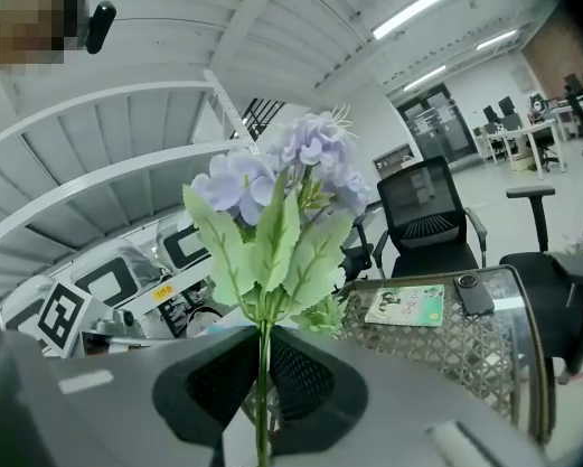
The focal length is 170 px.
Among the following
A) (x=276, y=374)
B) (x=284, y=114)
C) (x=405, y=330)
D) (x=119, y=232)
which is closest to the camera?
(x=276, y=374)

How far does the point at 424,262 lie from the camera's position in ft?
3.040

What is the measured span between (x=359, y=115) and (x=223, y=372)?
452.3cm

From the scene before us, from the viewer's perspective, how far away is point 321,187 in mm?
111

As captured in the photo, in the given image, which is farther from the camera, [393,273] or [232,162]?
[393,273]

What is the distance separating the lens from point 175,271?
0.593 m

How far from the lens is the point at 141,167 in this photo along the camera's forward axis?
0.426 metres

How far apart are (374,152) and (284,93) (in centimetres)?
230.4

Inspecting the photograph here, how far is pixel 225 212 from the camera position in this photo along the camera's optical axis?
0.333ft

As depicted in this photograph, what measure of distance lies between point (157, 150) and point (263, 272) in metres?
1.347

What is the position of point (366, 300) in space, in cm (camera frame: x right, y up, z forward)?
(28.2, -24.3, 58.6)

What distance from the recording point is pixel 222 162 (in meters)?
0.107

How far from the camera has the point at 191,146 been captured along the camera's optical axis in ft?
1.851

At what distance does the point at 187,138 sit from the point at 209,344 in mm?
1400

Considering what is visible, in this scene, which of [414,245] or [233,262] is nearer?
[233,262]

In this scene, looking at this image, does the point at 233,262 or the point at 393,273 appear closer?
the point at 233,262

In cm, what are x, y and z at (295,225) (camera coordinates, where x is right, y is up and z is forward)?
(0.3, 0.5, 10.0)

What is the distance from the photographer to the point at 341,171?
0.369 feet

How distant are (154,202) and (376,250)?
4.207ft

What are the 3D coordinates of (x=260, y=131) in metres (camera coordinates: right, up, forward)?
(-0.719, 2.554, 3.883)

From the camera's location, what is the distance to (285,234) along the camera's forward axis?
0.100m

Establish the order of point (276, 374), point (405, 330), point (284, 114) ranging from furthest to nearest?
point (284, 114) > point (405, 330) > point (276, 374)

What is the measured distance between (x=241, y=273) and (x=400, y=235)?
1.244m
